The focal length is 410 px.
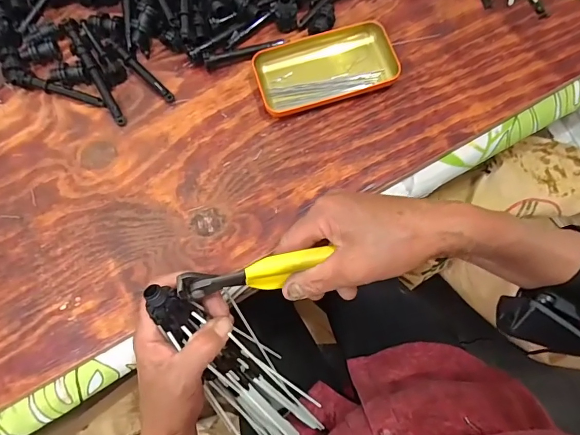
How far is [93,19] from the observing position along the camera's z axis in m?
0.454

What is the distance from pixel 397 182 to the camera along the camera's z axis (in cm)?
41.0

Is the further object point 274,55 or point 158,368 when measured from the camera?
point 274,55

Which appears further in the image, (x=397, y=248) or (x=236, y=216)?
(x=236, y=216)

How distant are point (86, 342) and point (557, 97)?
54.7cm

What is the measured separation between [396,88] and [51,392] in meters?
0.454

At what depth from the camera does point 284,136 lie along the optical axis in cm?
42.1

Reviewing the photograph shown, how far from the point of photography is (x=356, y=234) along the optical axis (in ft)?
0.908

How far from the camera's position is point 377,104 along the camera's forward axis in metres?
0.431

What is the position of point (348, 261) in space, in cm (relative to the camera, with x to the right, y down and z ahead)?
(4.0, 3.0, 28.0)

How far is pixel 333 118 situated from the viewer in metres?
0.428

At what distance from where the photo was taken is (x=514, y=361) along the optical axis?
47.13 inches

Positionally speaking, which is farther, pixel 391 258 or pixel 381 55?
pixel 381 55

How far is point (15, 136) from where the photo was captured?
1.437 feet

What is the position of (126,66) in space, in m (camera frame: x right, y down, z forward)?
(-0.178, -0.165, 0.445)

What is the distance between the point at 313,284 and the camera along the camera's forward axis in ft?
0.971

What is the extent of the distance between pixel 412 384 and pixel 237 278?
29.7 cm

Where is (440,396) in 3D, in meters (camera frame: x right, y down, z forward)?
(0.160, 0.190, 0.434)

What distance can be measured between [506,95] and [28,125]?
0.509 metres

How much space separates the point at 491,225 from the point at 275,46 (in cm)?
29.3

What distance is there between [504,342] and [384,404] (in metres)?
0.944

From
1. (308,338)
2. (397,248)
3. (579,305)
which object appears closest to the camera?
(397,248)

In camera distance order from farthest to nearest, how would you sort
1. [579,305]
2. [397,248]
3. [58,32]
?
[58,32] → [579,305] → [397,248]
